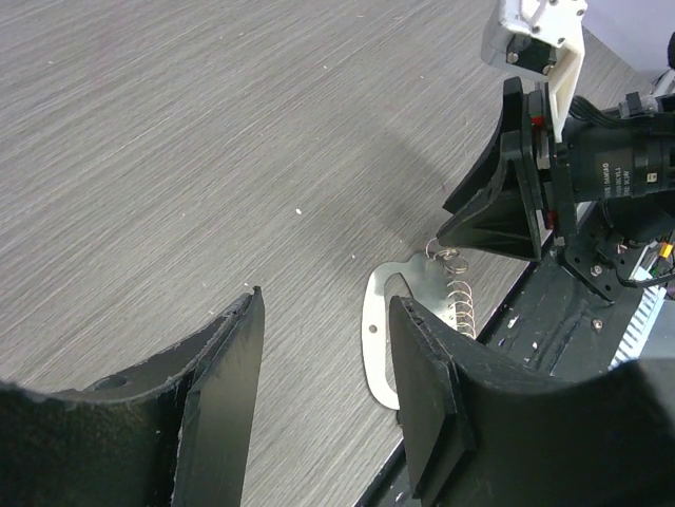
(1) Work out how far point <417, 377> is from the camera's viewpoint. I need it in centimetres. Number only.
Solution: 10.7
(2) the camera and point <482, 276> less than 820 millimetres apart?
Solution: yep
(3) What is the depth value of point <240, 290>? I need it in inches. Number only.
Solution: 12.9
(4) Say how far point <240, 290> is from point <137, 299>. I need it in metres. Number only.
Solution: 0.076
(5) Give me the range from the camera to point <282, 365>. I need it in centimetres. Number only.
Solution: 31.5
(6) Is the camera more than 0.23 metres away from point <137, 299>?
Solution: yep
